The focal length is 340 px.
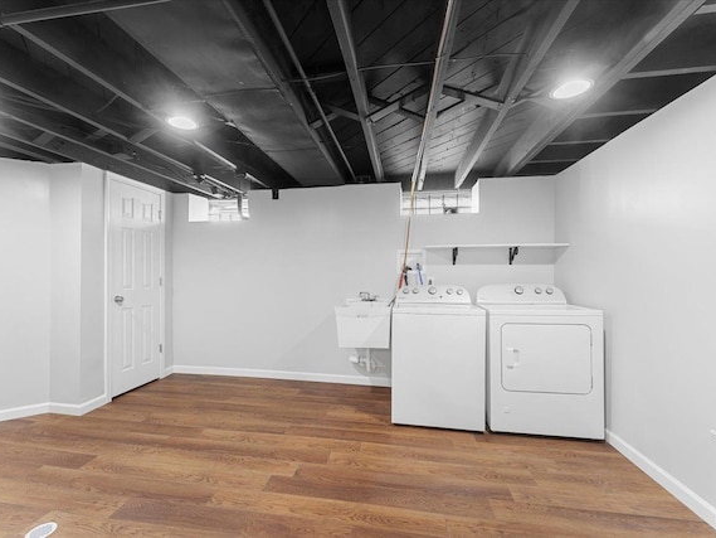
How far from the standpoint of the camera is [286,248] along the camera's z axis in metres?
3.59

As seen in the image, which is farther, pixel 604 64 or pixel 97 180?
pixel 97 180

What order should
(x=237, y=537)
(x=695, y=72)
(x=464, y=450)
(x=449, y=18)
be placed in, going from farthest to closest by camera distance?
1. (x=464, y=450)
2. (x=695, y=72)
3. (x=237, y=537)
4. (x=449, y=18)

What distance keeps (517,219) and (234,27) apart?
292 centimetres

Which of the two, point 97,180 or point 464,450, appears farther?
point 97,180

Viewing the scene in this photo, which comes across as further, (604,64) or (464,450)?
(464,450)

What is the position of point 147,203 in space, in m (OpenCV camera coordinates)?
(-2.20, -0.68, 3.41)

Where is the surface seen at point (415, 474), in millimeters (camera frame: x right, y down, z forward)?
(332, 1198, 1973)

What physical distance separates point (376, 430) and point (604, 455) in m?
1.47

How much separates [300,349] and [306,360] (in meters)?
0.14

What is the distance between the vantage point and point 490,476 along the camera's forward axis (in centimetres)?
196

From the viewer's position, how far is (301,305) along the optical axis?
11.7 feet

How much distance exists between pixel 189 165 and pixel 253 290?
1.39m

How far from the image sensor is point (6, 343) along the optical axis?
2.54m

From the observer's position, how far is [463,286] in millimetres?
3341

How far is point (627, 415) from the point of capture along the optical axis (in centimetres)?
220

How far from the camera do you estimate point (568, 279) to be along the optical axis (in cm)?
296

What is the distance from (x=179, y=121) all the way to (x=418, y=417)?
2.66m

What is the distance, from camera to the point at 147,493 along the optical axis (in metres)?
1.74

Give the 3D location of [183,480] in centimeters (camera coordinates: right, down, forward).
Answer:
(-99, 120, 186)

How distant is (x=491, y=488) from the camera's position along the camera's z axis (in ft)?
6.11

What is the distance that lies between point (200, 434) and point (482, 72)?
2.95m

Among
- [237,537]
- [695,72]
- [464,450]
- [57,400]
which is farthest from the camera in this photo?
[57,400]
